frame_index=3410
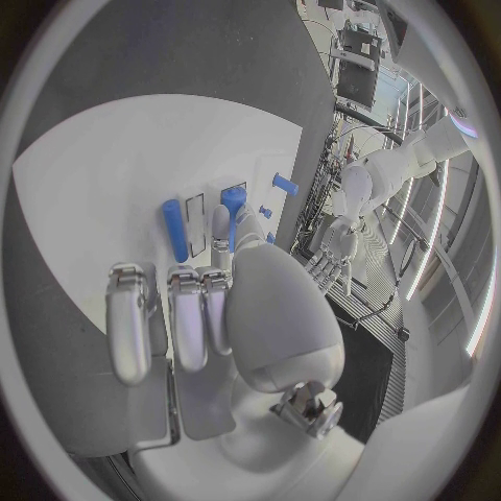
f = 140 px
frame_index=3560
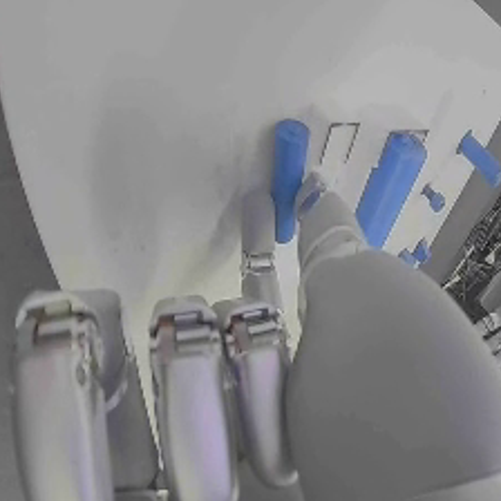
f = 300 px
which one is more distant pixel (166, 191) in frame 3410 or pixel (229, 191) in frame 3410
pixel (229, 191) in frame 3410
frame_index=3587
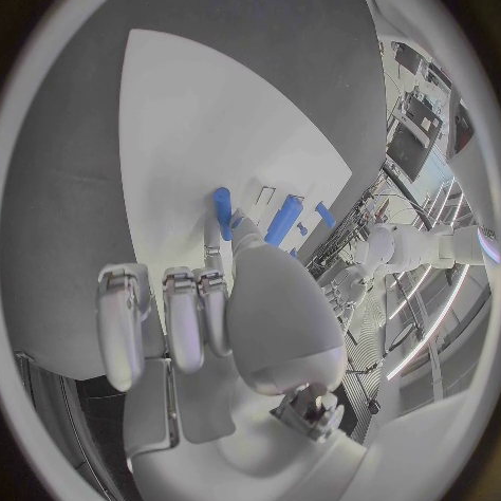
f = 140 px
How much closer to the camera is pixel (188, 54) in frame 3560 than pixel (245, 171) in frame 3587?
32 millimetres
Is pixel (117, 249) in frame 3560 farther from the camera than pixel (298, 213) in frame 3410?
no
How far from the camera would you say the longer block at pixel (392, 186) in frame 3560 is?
about 150 millimetres
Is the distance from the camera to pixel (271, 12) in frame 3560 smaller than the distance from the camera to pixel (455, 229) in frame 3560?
yes
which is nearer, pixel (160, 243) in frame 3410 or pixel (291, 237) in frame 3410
pixel (160, 243) in frame 3410
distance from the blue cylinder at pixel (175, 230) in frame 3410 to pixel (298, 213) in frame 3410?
about 551 millimetres
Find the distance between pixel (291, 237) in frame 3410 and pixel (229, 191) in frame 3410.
about 590 millimetres
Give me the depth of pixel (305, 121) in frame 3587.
about 122 millimetres
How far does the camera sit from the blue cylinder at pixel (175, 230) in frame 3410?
about 114 millimetres
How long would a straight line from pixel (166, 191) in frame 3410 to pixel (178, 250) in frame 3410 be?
about 46 millimetres
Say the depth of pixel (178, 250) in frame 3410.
about 125 millimetres
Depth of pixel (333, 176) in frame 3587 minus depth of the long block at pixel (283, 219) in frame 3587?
about 66 millimetres
